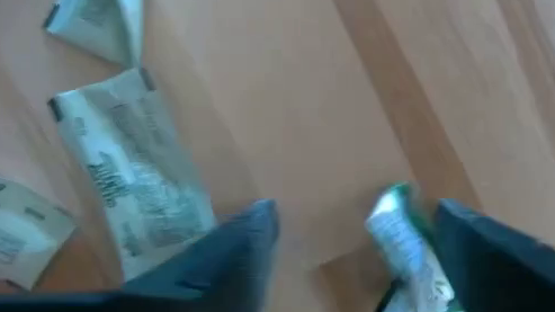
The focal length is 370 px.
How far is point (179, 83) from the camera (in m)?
0.099
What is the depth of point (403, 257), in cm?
10.8
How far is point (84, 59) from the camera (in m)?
0.096
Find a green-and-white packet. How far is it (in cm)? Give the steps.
Pixel: (95, 19)
Edges: (54, 4), (142, 6)
Apparent span = sqrt((142 - 54)^2 + (6 - 4)^2) = 88 px
Actual span: about 2.2 cm
Depth = focal length * actual span / apparent span = 370 * 2.2 / 88 = 9.3 cm
